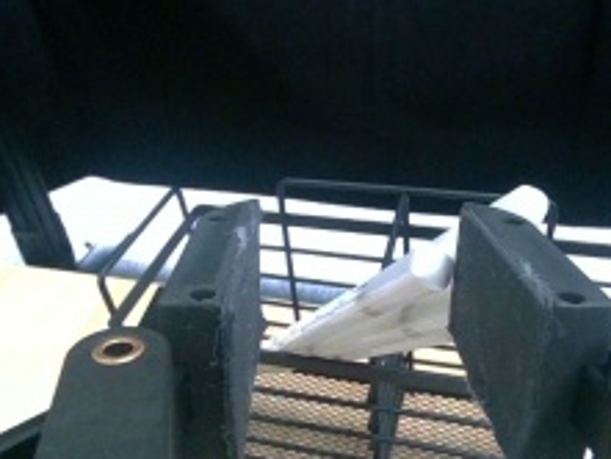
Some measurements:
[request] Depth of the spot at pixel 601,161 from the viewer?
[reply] It's roughly 43.4 inches from the lens.
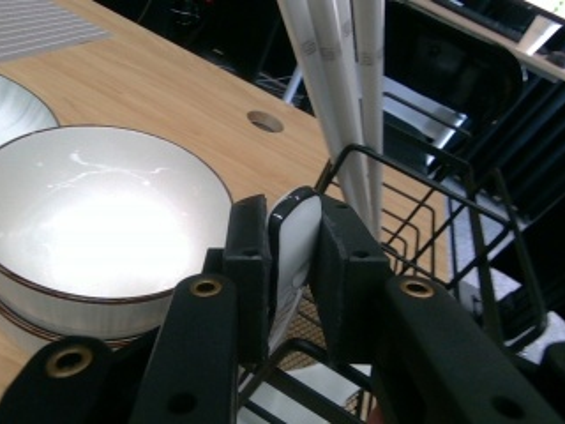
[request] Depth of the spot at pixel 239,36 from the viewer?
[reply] It's roughly 73.8 inches from the lens.
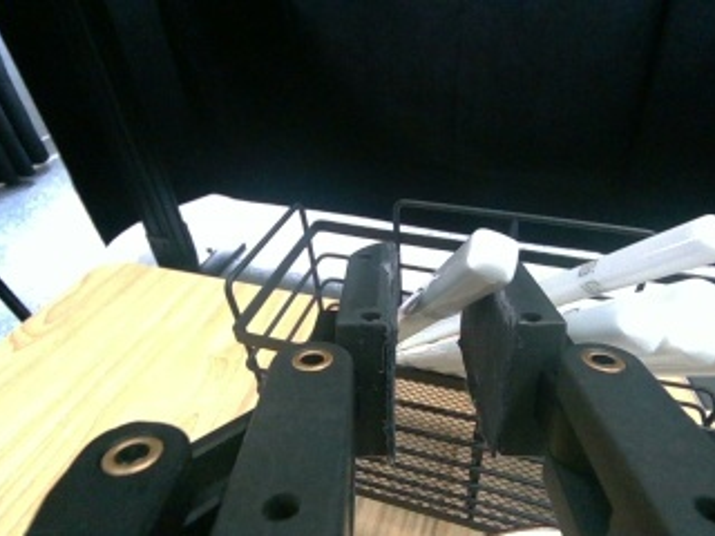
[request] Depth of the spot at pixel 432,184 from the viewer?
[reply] It's roughly 46.7 inches from the lens.
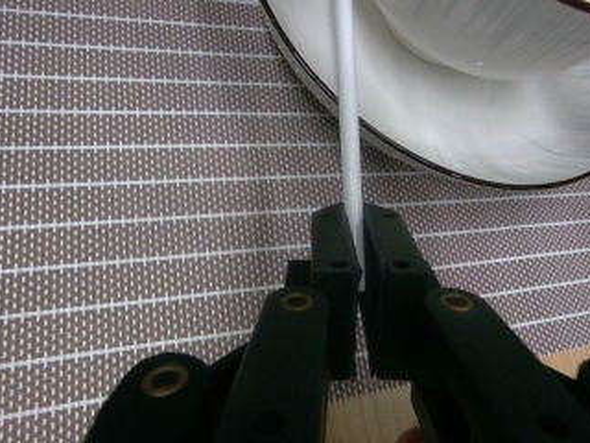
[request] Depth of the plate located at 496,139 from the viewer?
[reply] It's roughly 6.3 inches from the lens.
